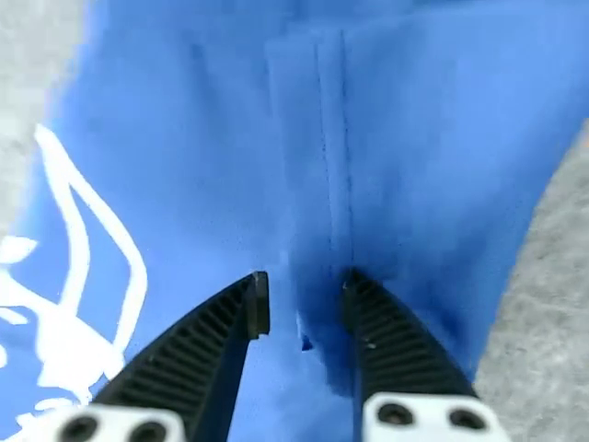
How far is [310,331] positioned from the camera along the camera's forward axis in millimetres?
137

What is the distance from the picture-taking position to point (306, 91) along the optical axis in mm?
117

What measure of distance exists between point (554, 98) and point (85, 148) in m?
0.14

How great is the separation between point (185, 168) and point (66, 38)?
6.4 centimetres

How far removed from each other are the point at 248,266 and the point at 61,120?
7.9 cm

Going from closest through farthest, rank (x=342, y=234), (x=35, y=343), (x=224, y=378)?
(x=224, y=378) < (x=342, y=234) < (x=35, y=343)

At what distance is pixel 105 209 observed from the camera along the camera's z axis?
0.462 ft

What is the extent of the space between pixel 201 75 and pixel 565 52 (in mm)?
96

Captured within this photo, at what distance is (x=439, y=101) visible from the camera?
11.3cm

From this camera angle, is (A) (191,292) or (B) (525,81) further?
(A) (191,292)

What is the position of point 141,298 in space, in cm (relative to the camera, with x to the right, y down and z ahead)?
(-5.0, 2.9, 14.7)

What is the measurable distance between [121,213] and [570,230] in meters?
0.14

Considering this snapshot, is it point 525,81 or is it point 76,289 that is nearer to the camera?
point 525,81

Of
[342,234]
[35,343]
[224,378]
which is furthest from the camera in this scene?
[35,343]

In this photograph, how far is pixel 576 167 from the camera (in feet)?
0.40

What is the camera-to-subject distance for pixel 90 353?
159mm

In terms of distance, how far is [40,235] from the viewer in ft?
0.51

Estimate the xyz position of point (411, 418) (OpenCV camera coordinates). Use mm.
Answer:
(23, 36, 74)

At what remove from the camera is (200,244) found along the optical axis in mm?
137

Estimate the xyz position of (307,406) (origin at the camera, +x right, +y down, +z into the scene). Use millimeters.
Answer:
(8, 65, 143)

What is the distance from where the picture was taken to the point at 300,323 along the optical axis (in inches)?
5.38

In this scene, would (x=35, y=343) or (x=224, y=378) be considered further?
(x=35, y=343)
